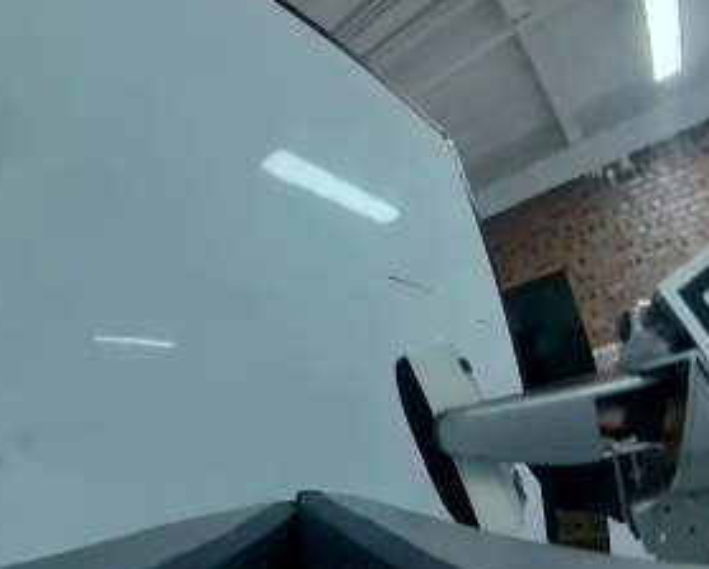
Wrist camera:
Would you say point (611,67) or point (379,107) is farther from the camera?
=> point (611,67)
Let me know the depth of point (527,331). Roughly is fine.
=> ~1.86 meters
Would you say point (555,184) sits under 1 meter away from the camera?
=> nope
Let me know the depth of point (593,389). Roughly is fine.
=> ~0.16 meters
